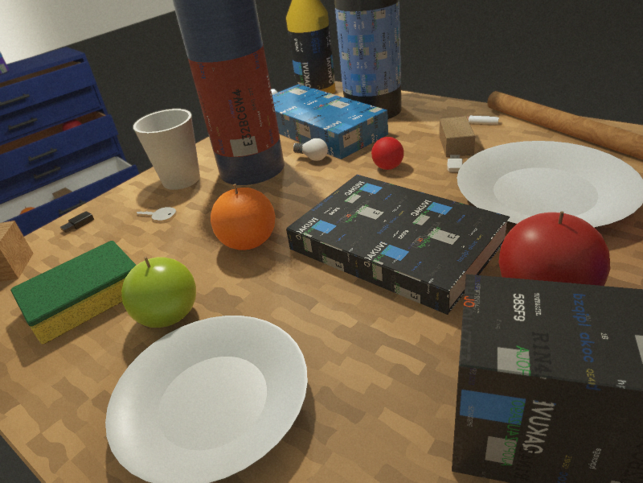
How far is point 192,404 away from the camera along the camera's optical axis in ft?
1.212

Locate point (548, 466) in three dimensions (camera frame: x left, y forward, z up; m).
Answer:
(-0.127, 0.280, -0.126)

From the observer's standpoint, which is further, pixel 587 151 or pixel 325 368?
pixel 587 151

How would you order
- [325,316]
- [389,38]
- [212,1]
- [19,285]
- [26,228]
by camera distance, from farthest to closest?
[26,228] > [389,38] > [212,1] > [19,285] > [325,316]

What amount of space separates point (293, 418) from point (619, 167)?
1.448 feet

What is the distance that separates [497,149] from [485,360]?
1.335 ft

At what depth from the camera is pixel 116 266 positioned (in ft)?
1.564

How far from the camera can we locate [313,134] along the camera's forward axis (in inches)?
26.81

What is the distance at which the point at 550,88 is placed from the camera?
2.492 meters

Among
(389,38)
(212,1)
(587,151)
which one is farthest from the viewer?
(389,38)

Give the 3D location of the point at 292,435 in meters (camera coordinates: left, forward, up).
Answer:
(0.020, 0.344, -0.133)

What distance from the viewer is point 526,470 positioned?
28.8 cm

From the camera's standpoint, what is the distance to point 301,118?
69.3 cm

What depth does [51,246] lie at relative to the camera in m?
0.574

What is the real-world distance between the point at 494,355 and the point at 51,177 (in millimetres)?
2179

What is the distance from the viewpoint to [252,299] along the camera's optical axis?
46.0 centimetres

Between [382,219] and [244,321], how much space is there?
171 millimetres

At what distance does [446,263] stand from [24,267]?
446mm

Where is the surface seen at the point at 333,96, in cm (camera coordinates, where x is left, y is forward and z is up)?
(-1.7, 74.8, 21.7)

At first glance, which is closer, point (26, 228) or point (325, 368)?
point (325, 368)

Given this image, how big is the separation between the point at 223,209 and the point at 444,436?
28.6 cm

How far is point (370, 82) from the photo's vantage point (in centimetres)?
71.1

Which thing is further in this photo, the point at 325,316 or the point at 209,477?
the point at 325,316
